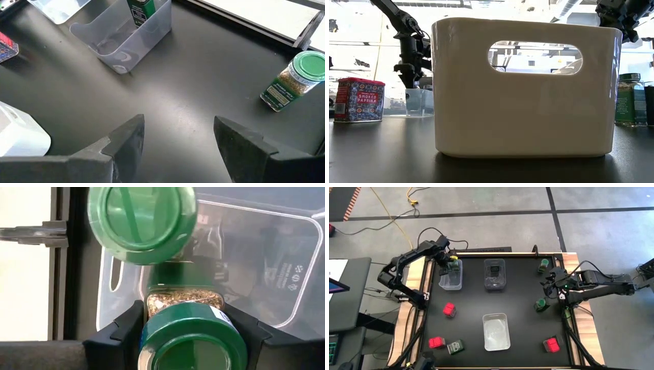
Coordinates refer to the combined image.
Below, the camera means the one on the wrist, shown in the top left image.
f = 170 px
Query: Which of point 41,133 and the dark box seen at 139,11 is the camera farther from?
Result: the dark box seen at 139,11
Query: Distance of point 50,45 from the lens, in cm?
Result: 46.1 cm
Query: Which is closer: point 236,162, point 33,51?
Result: point 236,162
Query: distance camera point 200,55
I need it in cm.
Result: 36.4 cm
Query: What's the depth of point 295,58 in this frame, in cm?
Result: 21.1 cm
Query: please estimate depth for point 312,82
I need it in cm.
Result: 20.0 cm
